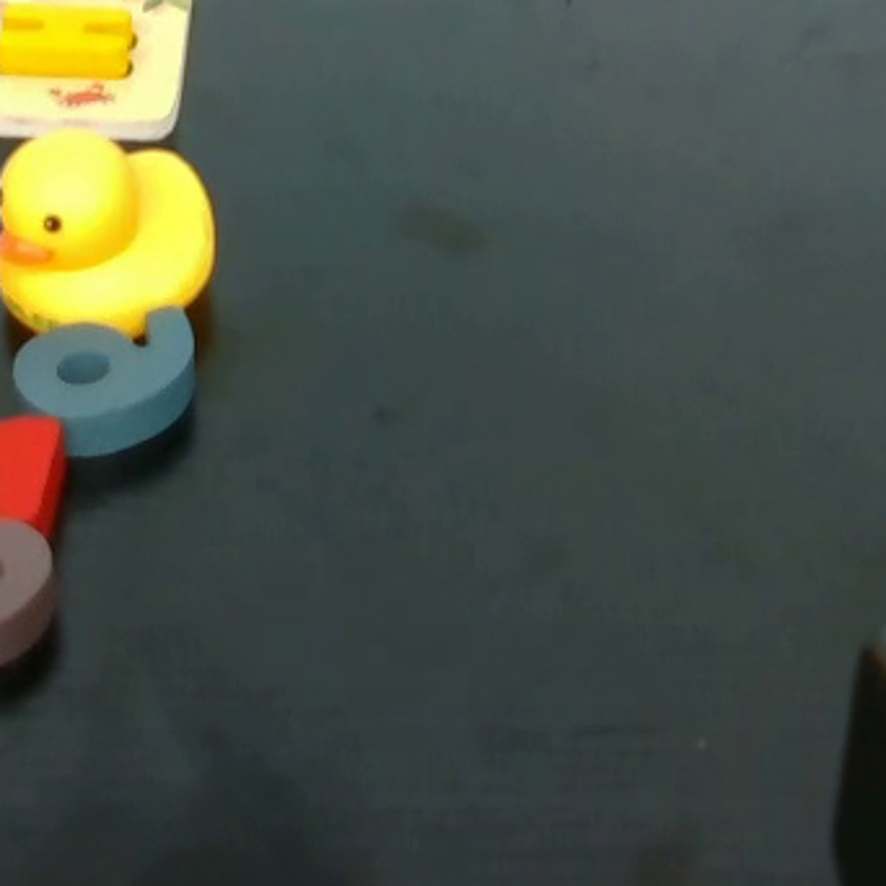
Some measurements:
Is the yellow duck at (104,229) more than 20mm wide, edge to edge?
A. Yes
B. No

A

